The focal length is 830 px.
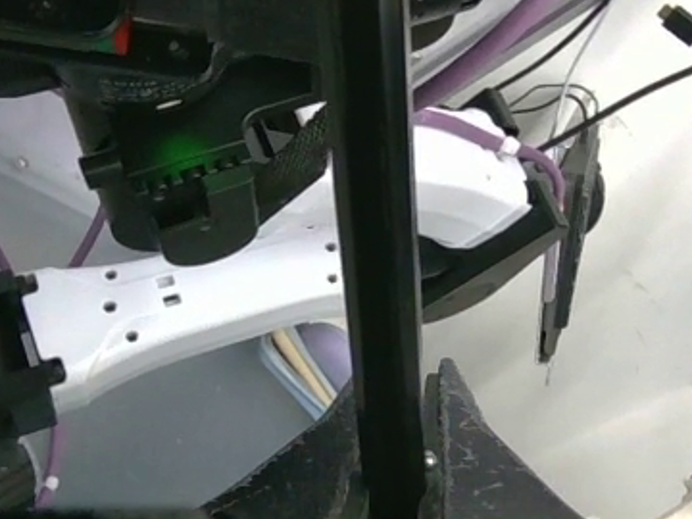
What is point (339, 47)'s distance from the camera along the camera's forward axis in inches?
2.58

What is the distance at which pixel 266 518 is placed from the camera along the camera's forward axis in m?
0.08

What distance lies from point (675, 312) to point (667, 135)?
2.174 feet

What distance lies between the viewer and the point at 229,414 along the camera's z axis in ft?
2.45

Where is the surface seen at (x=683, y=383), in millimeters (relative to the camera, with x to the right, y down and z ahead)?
(912, 335, 2145)

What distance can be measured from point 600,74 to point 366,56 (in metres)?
0.75

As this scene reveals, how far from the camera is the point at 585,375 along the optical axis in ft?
6.28

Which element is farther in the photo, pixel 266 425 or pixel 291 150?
pixel 266 425

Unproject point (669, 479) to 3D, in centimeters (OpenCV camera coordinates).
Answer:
(90.7, 61.7, 222.1)

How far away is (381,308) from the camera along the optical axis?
0.08 metres

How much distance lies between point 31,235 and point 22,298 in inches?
10.64

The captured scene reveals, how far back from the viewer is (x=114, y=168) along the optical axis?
25.9cm

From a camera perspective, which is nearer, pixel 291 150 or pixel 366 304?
pixel 366 304

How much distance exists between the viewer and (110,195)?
265 mm

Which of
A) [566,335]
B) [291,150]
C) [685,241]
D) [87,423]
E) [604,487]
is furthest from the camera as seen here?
[604,487]

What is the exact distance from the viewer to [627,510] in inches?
88.40

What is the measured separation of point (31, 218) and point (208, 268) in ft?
0.97

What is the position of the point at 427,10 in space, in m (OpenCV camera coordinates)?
(0.023, -0.068, 0.229)

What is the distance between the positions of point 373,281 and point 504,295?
143.9cm

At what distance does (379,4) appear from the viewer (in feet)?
0.21

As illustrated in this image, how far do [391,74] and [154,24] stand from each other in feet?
0.27

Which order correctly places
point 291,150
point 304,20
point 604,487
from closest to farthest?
point 304,20 < point 291,150 < point 604,487

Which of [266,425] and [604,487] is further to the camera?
[604,487]
